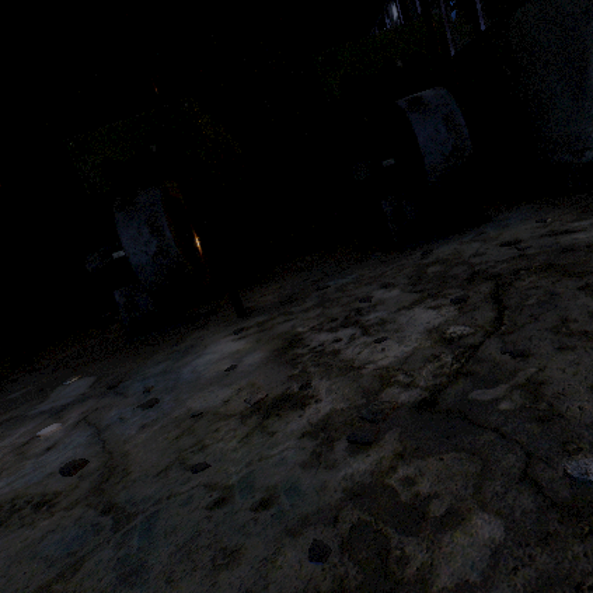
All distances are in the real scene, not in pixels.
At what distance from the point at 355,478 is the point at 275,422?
0.86m

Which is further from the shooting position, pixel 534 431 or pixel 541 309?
pixel 541 309

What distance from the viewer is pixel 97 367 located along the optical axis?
18.8 ft

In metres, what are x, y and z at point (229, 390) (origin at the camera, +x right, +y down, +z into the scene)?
(-0.51, 0.74, 3.53)

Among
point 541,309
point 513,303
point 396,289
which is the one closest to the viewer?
point 541,309

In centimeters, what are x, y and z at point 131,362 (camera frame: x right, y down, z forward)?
(-193, 79, 542)

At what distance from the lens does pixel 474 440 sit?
1947 millimetres

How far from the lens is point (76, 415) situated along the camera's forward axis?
13.9 feet

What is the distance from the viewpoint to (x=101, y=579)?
6.48 ft

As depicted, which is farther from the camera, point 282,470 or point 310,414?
point 310,414

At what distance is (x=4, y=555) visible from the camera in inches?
95.6

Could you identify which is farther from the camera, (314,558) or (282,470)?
(282,470)

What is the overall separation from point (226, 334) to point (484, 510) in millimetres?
3884

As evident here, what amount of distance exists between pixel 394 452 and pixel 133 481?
1.59 meters

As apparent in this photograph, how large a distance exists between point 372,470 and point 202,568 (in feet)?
2.66

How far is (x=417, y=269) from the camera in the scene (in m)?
5.00

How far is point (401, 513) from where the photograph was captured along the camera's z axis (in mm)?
1703

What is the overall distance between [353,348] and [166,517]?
5.83 ft

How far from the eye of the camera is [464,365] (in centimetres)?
261

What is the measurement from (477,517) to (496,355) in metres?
1.25

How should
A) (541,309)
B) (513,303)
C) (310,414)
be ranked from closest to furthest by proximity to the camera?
(310,414)
(541,309)
(513,303)

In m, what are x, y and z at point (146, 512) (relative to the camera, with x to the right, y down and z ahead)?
(-0.76, 1.12, 2.34)

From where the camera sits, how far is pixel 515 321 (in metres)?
2.92
